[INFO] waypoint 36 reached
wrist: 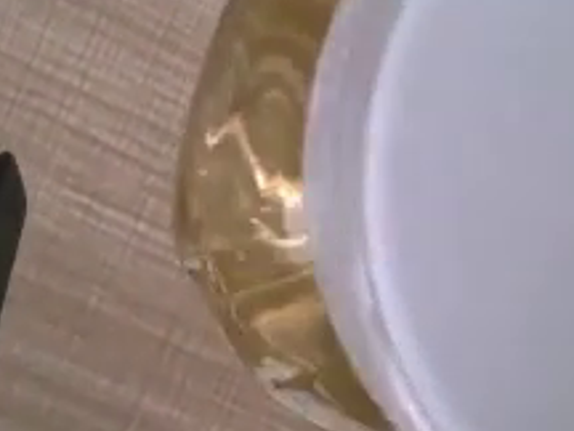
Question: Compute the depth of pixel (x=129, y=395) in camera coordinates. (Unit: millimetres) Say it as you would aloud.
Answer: two hundred eight millimetres

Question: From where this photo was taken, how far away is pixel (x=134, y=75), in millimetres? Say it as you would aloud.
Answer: two hundred five millimetres

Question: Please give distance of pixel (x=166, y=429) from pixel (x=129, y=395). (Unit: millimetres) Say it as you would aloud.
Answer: twelve millimetres

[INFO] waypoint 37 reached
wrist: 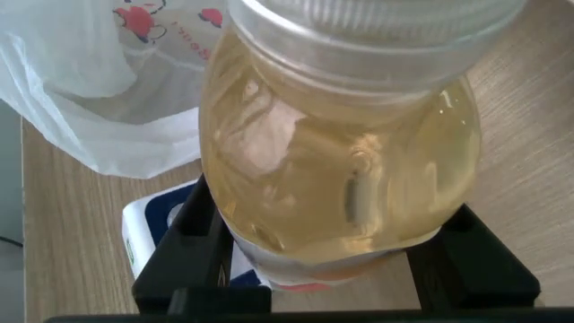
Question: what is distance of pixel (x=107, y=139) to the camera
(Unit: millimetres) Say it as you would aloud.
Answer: two hundred eight millimetres

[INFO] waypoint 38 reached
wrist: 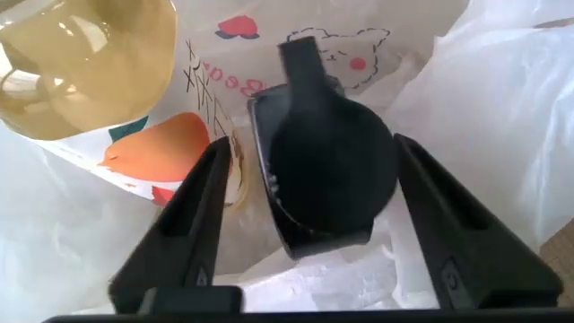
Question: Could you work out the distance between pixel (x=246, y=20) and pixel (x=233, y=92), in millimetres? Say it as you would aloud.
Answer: fifty-two millimetres

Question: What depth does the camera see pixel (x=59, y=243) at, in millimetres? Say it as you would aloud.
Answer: one hundred seventy-three millimetres

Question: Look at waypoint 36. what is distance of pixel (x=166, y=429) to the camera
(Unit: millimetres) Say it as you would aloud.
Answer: two hundred eight millimetres

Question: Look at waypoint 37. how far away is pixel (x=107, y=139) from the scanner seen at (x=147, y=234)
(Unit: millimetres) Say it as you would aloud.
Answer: seventy-nine millimetres

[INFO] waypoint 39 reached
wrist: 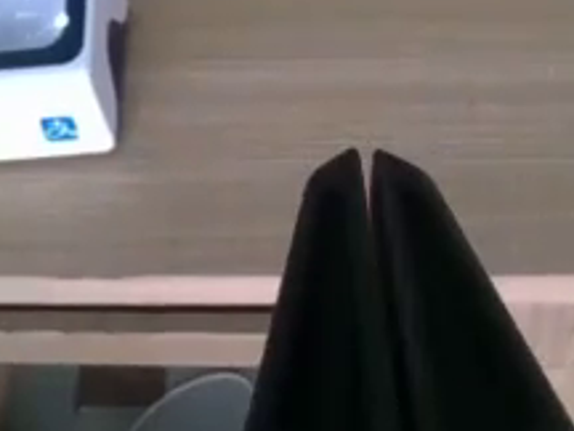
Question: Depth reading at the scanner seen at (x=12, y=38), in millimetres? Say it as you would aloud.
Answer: four hundred thirty-one millimetres

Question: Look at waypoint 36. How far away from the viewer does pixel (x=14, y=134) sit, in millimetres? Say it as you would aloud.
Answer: two hundred five millimetres

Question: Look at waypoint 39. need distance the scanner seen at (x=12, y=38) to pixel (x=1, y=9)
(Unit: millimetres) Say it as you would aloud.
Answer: twenty millimetres

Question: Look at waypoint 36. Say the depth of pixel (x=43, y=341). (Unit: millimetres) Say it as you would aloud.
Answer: two hundred eight millimetres

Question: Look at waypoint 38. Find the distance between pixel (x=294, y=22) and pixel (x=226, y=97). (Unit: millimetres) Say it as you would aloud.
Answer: seventy-four millimetres

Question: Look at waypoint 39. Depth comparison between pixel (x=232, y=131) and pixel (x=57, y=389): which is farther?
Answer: pixel (x=57, y=389)

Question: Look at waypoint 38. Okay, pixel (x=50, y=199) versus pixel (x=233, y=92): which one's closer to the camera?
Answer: pixel (x=50, y=199)

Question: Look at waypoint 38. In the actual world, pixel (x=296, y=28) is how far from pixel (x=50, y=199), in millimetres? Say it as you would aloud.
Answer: one hundred ninety-two millimetres

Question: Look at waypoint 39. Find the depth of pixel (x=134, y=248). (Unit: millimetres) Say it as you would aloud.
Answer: four hundred twenty-five millimetres

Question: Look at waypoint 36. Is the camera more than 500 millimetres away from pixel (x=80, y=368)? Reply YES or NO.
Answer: NO

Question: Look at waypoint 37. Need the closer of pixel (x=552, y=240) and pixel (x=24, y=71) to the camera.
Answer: pixel (x=24, y=71)

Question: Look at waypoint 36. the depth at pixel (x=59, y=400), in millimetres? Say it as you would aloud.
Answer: two hundred eight millimetres

